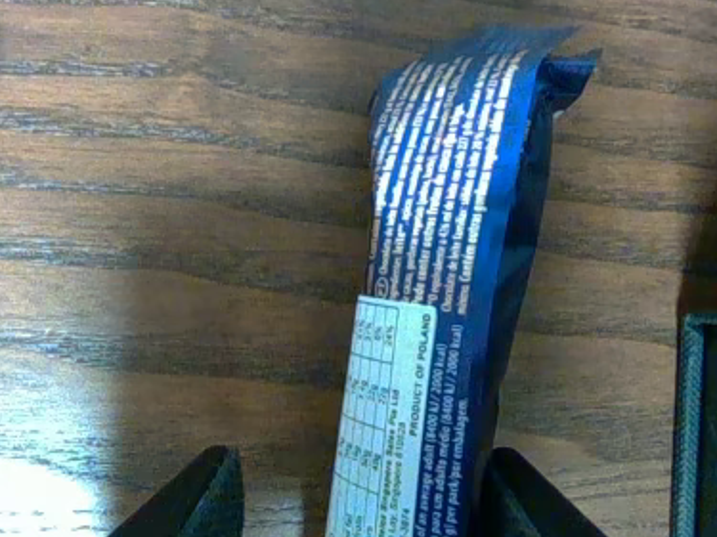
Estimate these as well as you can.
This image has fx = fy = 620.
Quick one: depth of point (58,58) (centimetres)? I'd estimate 10.4 cm.
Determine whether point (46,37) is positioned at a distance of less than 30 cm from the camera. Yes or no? yes
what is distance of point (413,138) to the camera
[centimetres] I'd say 8.4 cm.
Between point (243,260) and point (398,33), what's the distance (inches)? My estimate is 2.0 in.
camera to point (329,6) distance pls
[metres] 0.110 m.
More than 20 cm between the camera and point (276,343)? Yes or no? no
